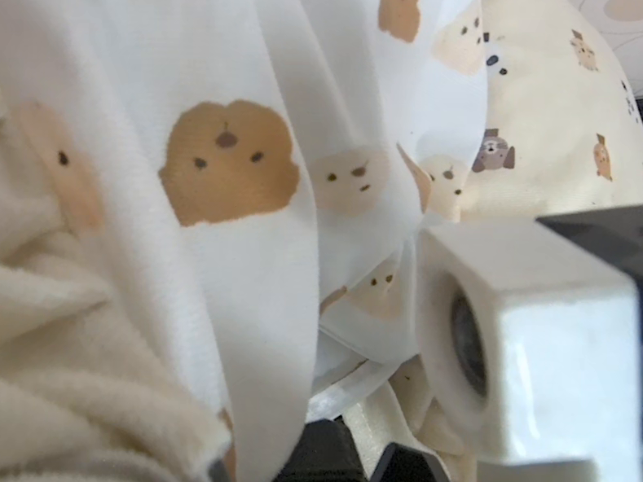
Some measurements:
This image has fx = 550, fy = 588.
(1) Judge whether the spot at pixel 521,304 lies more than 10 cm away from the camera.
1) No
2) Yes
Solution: 1
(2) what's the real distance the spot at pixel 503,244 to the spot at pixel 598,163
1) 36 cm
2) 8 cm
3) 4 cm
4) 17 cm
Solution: 1
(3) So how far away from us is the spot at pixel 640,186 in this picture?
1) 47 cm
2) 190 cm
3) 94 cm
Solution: 1
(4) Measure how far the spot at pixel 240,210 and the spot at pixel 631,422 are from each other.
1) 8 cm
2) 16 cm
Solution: 1
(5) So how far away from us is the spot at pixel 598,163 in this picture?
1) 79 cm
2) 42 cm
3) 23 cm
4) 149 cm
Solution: 2
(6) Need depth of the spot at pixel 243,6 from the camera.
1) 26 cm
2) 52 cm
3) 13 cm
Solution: 3
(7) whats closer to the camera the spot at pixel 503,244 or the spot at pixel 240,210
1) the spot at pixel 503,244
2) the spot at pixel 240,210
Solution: 1
